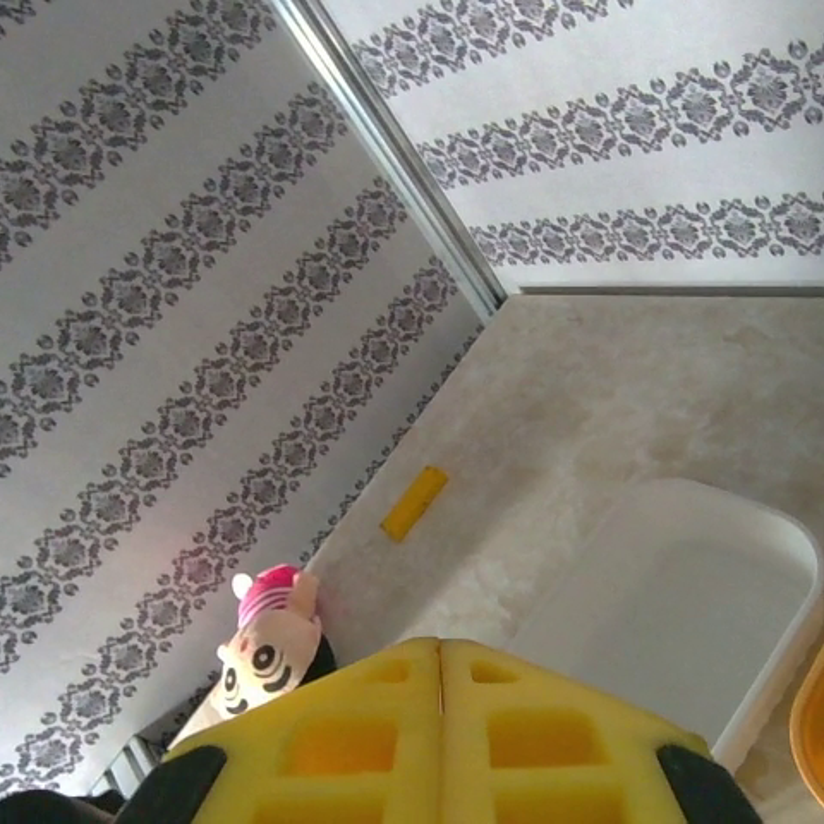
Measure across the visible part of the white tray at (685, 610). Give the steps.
Real span ≈ 16.7 cm
Edge pixels: (582, 548), (798, 664)
Apparent span = √((798 - 582)² + (664 - 548)²) = 245 px
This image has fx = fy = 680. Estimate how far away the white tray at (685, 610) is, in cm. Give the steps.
Depth = focal length · real span / apparent span = 680 · 16.7 / 245 = 46.4 cm
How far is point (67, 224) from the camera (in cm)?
65.1
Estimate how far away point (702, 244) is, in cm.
70.1
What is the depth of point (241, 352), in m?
0.785
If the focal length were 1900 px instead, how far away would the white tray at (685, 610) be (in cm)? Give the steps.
Depth = focal length · real span / apparent span = 1900 · 16.7 / 245 = 129.5 cm
